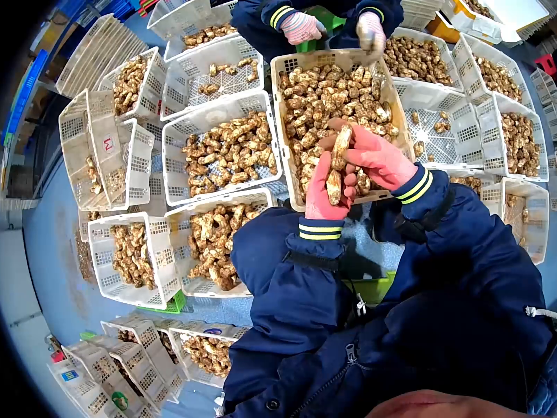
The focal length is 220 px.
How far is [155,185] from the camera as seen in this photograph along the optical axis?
0.901 meters

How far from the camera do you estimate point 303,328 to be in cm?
29.4

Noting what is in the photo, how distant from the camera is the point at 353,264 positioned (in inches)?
41.28

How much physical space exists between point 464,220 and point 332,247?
0.220 metres

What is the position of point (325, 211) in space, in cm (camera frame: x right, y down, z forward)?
(7.3, 0.4, 33.0)

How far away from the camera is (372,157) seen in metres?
0.282

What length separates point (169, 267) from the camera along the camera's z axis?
72.1 cm

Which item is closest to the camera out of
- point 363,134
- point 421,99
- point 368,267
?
point 363,134

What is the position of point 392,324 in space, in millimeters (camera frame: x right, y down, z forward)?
(135, 144, 208)

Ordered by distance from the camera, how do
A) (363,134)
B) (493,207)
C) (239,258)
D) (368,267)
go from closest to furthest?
(363,134)
(239,258)
(493,207)
(368,267)

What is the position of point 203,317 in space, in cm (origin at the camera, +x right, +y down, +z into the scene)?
(-38.1, 51.9, 90.4)

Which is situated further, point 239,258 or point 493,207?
point 493,207

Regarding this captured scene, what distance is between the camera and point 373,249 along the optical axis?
0.808 m

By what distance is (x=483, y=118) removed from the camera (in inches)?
19.24

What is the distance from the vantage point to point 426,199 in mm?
271

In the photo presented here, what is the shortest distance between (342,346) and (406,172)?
261 mm

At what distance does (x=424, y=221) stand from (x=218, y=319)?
3.155 ft

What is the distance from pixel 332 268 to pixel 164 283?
2.027 ft

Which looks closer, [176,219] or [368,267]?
[176,219]

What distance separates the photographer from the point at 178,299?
871 mm

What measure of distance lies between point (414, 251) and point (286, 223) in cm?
30.5

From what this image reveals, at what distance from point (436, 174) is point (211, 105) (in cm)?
78.5

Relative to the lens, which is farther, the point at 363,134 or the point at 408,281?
the point at 408,281
